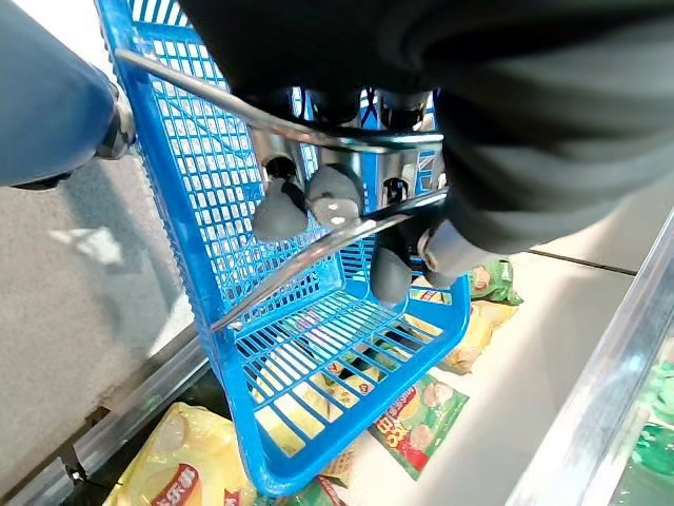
The point at (397, 58) lies at roughly 6.2cm from the camera.
Judging by eye, the point at (316, 134) is 9.9cm from the camera.
The vector from the point at (397, 58) to the point at (143, 391) has a length of 63.9cm.
